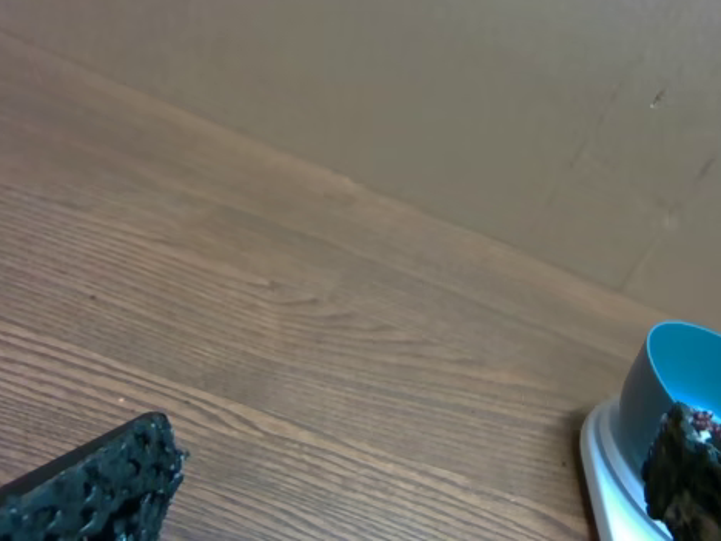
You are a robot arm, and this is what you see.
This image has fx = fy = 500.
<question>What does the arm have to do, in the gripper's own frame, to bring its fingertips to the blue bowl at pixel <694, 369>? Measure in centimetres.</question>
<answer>21.3 cm to the right; 17.4 cm down; 24.6 cm forward</answer>
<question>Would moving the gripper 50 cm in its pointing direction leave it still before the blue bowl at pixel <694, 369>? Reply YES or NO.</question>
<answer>NO</answer>
